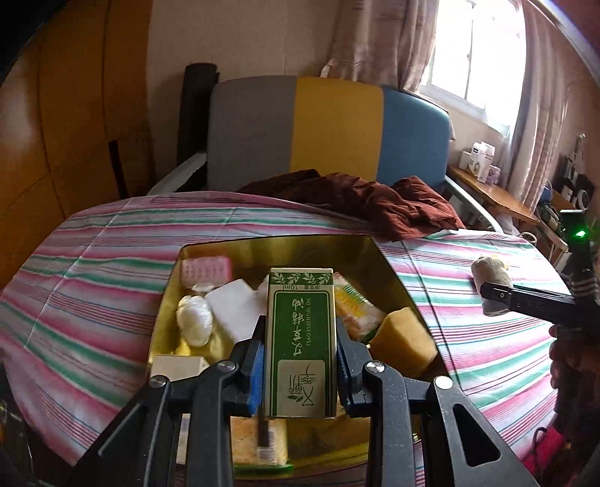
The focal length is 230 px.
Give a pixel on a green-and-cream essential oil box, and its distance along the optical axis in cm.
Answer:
(300,348), 9.4 cm

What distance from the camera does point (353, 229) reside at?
44.7 cm

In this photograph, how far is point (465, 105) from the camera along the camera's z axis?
91.6 cm

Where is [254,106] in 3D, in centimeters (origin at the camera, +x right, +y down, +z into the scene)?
(-18.6, -64.8, 78.6)

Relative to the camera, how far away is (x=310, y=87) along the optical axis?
75.1 centimetres

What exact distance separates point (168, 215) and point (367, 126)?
831 millimetres

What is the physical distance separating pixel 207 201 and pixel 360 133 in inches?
27.82

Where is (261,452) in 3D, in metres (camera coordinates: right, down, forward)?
(-0.030, 0.152, 0.137)

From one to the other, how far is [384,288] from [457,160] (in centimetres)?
143.7

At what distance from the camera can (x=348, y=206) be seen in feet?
1.489

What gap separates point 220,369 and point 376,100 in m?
1.067

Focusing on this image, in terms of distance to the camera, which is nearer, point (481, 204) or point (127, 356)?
point (127, 356)

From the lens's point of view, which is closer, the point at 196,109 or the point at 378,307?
the point at 378,307

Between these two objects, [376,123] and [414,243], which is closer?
[414,243]

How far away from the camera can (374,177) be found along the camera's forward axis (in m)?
0.931

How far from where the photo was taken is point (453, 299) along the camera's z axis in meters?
0.322

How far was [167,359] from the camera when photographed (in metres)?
0.166

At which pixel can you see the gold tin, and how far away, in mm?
[262, 245], 322 mm

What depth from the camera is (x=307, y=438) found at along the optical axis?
0.172m
